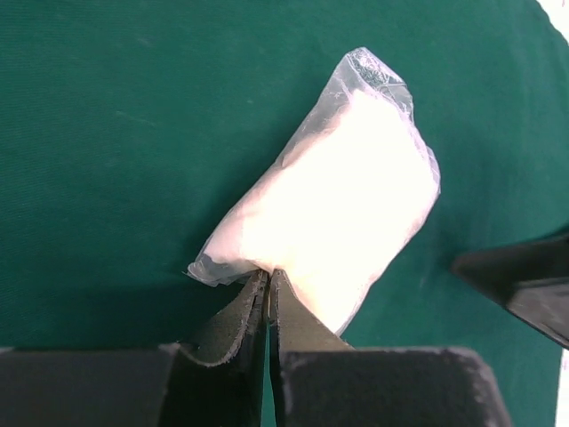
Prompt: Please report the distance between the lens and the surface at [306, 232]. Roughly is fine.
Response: 6 inches

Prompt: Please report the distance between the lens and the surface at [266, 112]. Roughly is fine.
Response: 6 inches

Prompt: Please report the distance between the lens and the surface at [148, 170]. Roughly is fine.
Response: 5 inches

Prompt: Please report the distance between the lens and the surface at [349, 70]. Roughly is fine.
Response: 6 inches

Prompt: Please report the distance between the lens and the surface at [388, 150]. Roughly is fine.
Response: 6 inches

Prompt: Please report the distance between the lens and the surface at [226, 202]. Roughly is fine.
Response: 6 inches

